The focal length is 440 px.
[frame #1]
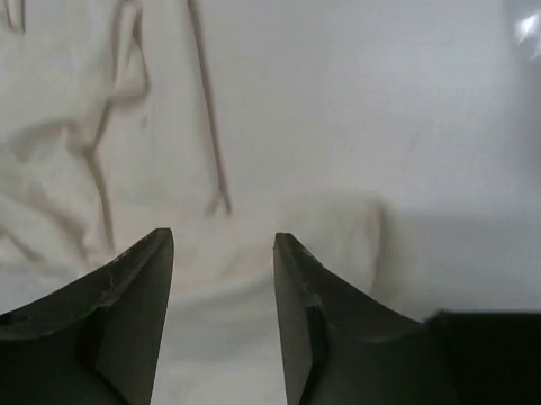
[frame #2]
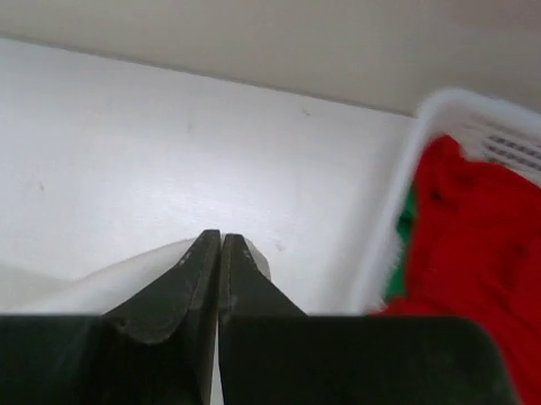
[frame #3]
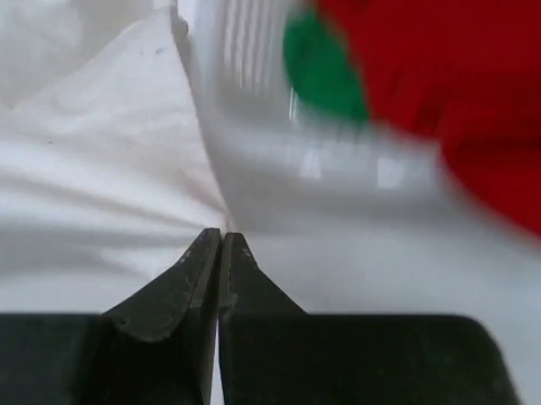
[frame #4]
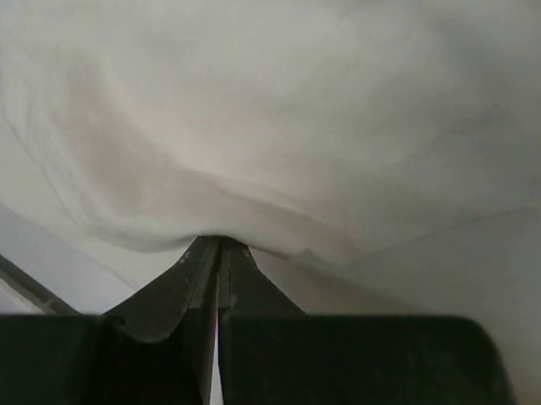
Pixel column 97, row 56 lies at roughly 166 millimeters from the camera.
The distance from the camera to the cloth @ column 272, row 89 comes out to 132 millimeters.
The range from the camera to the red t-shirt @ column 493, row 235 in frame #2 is 442 millimeters.
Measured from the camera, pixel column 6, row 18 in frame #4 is 186 millimeters away.
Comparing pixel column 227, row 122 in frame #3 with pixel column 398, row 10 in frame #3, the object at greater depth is pixel column 227, row 122 in frame #3.
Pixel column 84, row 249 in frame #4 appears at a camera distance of 233 millimeters.
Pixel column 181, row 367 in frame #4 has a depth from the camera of 48 millimeters.
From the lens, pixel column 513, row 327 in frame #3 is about 295 millimeters away.
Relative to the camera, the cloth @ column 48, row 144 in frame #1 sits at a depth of 414 millimeters.
